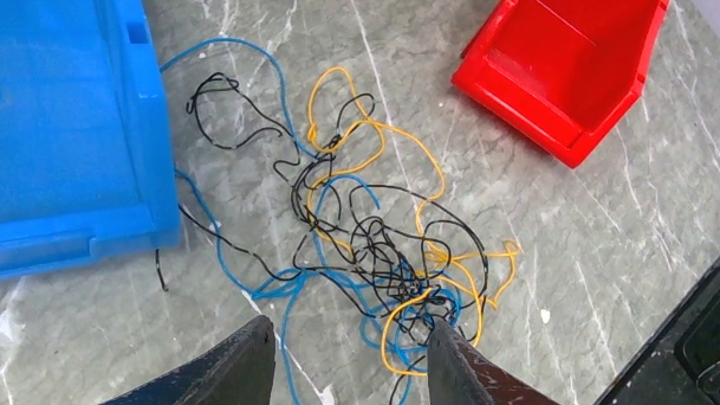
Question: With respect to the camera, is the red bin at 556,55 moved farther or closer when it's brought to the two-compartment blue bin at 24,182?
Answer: closer

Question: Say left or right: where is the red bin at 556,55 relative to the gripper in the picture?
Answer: right

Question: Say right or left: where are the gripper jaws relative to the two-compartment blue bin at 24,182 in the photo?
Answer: right

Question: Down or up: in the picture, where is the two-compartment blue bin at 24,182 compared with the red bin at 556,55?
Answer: down

